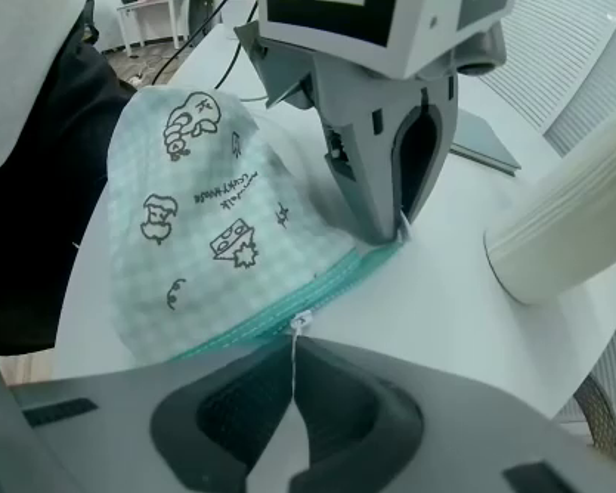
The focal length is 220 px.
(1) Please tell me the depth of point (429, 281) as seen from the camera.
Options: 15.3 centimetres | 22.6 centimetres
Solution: 15.3 centimetres
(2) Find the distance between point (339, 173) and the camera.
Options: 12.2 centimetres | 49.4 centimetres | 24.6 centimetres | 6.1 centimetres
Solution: 12.2 centimetres
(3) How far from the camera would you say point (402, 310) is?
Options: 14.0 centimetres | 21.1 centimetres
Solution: 14.0 centimetres
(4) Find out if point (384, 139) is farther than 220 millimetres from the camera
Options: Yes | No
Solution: No
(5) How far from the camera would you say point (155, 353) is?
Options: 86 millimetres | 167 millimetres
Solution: 86 millimetres
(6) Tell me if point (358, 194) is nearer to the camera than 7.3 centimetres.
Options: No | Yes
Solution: No
